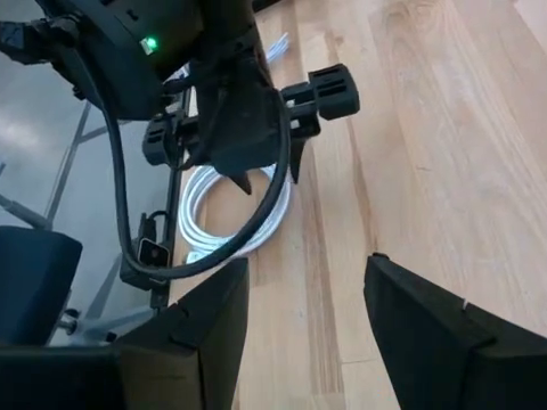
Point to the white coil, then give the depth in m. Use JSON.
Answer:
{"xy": [234, 216], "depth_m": 0.420}

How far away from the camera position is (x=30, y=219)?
1161 mm

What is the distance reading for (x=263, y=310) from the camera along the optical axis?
0.349 metres

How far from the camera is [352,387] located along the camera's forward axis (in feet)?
0.937

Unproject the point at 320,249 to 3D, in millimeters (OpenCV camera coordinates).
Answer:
(45, 43, 354)

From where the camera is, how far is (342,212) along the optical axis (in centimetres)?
36.4

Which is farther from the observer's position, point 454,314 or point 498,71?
point 498,71

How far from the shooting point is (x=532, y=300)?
0.262 m

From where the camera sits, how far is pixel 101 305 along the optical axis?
1.591 metres

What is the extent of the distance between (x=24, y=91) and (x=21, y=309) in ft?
9.796

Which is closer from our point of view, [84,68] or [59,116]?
[84,68]

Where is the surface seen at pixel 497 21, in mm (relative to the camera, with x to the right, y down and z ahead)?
(237, -194, 391)

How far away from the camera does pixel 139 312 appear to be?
58.09 inches

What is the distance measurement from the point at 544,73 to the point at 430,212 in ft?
0.558

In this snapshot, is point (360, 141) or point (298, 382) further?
point (360, 141)

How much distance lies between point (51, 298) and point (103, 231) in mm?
842

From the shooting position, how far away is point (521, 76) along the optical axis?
348mm

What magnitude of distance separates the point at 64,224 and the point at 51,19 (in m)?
2.123
